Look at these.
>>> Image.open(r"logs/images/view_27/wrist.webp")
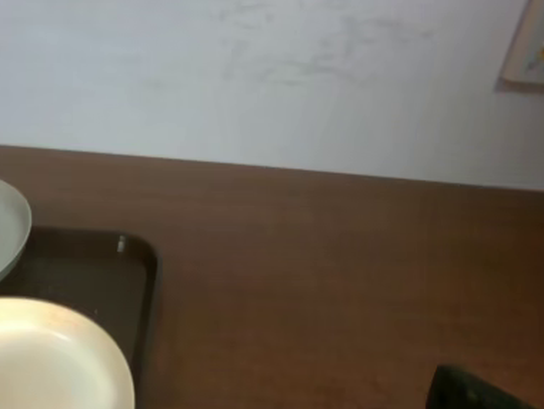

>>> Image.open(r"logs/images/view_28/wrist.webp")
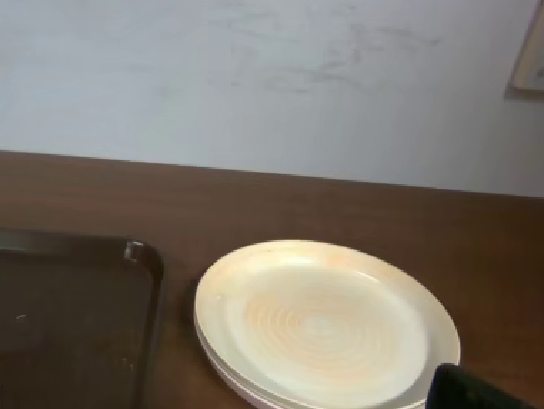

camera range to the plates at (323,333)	13.8 in
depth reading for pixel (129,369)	11.8 in
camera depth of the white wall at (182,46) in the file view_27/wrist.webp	21.4 in
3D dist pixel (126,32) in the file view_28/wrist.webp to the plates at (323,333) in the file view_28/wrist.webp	16.0 in
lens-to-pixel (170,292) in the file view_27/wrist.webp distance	14.5 in
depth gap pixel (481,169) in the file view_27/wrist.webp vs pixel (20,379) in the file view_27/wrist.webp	15.5 in
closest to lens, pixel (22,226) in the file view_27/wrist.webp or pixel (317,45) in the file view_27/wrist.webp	Pixel (22,226) in the file view_27/wrist.webp
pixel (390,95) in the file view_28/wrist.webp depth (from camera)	23.4 in
